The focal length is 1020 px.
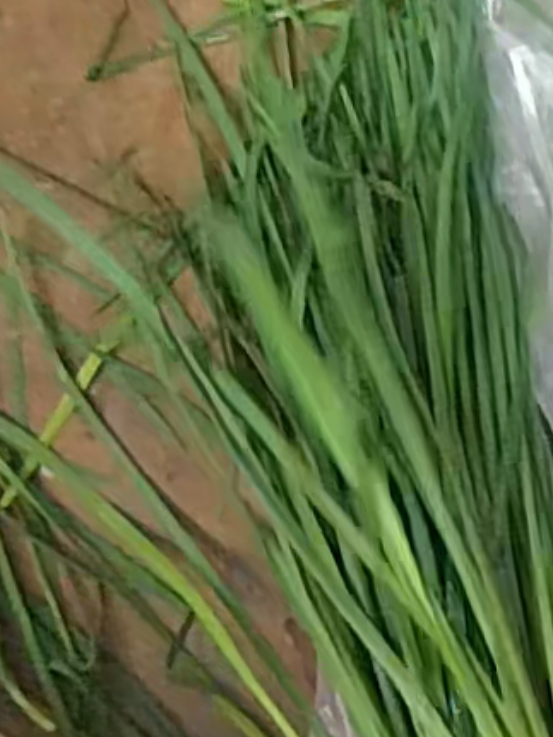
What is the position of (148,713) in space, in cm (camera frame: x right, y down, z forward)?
(-6.4, 17.2, 49.6)

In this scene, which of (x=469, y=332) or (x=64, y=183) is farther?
(x=64, y=183)

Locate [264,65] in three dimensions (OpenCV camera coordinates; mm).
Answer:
(-5, -155, 548)

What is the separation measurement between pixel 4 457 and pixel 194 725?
0.166m

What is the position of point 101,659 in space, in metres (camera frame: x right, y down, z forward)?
(-0.087, 0.145, 0.501)

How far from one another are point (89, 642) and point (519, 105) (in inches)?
13.64

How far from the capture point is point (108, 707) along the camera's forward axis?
0.496m

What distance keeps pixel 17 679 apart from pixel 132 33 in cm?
33.7

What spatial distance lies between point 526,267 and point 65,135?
0.827ft

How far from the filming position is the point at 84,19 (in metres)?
0.566

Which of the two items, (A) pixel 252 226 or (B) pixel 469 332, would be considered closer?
(B) pixel 469 332

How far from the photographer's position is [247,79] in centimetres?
54.6

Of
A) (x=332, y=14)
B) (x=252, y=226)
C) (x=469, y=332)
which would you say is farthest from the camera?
(x=332, y=14)

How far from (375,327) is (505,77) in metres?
0.191

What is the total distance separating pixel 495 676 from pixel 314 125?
302 mm

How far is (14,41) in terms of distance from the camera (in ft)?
1.863

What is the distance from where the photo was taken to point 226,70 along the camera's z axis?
55.1cm

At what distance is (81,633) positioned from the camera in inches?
19.89

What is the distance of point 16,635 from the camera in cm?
49.9

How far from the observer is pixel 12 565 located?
51.3 centimetres

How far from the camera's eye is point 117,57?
56.2 centimetres

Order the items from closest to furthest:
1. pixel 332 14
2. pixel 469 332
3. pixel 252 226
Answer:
pixel 469 332 → pixel 252 226 → pixel 332 14
